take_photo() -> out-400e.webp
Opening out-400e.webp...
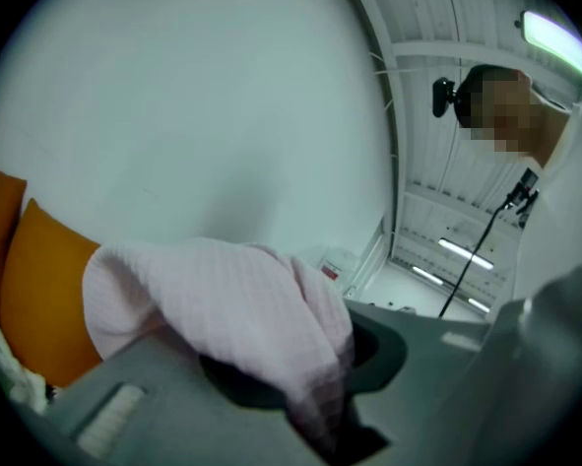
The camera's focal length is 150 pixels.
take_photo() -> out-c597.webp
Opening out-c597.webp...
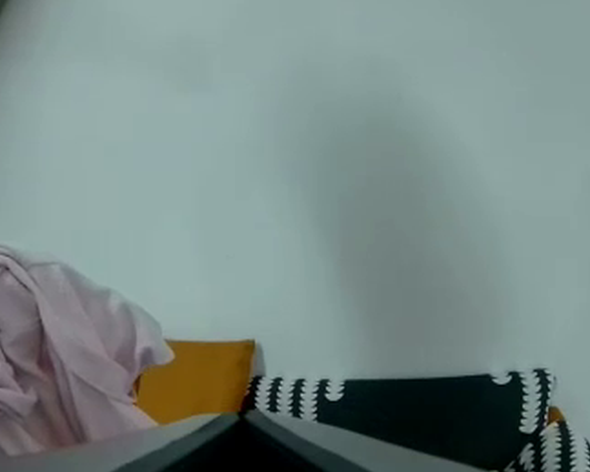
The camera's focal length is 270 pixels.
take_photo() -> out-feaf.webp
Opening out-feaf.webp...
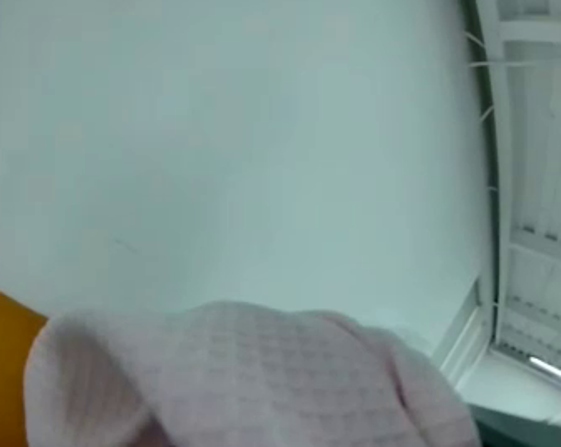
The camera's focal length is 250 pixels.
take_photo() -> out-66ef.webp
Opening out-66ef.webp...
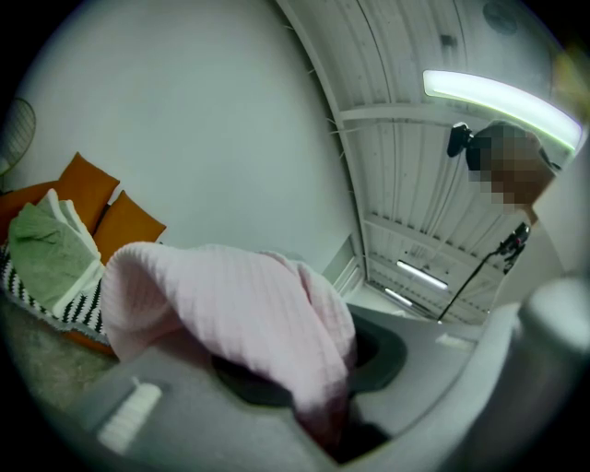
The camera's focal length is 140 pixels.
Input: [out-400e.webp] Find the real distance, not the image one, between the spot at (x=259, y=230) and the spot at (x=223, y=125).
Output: roughly 19.5 inches
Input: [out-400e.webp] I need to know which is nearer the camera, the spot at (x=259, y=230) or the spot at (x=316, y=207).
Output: The spot at (x=259, y=230) is the nearer one.
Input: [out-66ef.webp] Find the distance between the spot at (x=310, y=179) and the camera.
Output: Looks like 61.9 inches.
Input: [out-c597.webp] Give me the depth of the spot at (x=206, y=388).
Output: Roughly 25.3 inches.
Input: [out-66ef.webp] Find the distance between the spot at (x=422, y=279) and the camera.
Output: That's 116.8 inches.
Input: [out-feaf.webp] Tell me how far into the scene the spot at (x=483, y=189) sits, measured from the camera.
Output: Somewhere near 60.0 inches.
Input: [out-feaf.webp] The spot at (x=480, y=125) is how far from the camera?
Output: The camera is 50.3 inches from the spot at (x=480, y=125).
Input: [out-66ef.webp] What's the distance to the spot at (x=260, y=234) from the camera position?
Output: The spot at (x=260, y=234) sits about 56.1 inches away.
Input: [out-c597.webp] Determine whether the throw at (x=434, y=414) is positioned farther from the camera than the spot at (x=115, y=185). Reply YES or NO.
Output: NO
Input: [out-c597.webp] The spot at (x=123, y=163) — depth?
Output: About 29.5 inches.
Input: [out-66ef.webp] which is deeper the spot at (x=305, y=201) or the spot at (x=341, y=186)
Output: the spot at (x=341, y=186)
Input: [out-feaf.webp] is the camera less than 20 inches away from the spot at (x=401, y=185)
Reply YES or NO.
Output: NO
